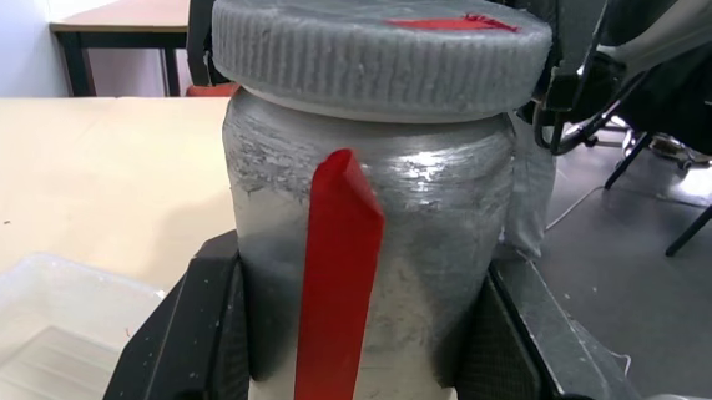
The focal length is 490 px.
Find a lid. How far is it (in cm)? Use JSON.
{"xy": [351, 50], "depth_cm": 5.6}
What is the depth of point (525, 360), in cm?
6.1
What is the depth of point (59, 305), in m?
0.284
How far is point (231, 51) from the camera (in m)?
0.064
